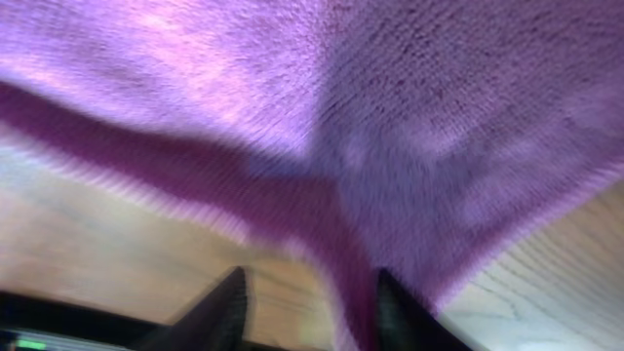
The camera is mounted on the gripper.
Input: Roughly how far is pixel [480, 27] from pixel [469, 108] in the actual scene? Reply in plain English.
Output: Roughly 0.022 m in a straight line.
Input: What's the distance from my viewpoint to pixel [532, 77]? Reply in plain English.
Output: Depth: 0.074 m.
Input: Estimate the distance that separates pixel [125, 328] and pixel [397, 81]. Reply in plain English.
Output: About 0.270 m.
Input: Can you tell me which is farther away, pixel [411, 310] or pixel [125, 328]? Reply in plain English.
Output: Pixel [125, 328] is farther.
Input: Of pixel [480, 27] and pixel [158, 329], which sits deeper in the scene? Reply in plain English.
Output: Pixel [158, 329] is the more distant one.
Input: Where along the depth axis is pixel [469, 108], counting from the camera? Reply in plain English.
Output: I'd estimate 0.082 m.
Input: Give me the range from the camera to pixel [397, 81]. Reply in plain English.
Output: Estimated at 0.077 m.
